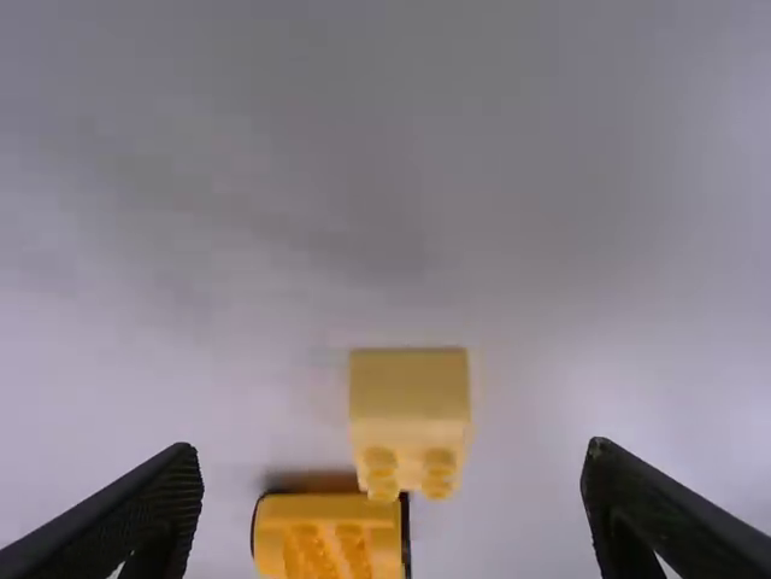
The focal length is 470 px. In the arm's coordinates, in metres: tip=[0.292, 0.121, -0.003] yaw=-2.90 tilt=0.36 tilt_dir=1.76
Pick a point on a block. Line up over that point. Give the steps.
Block: at (411, 401)
Where the gripper would land: (392, 328)
Offset right in the picture ≈ 0.005 m
Offset up in the picture ≈ -0.013 m
Picture right, in the arm's axes = (cos(yaw), sin(yaw)) = (cos(-2.90), sin(-2.90)) = (-0.971, -0.239)
Picture up, in the arm's axes = (-sin(yaw), cos(yaw)) = (0.239, -0.971)
Move = offset right × picture right + offset up × picture up = 0.005 × (-0.971, -0.239) + (-0.013) × (0.239, -0.971) = (-0.008, 0.011) m
New position = tip + move = (0.292, 0.121) + (-0.008, 0.011) = (0.284, 0.132) m
Distance to move = √((-0.008)² + 0.011²) = 0.014 m
Lined up already (within 0.02 m)? 0.014 < 0.02, so yes
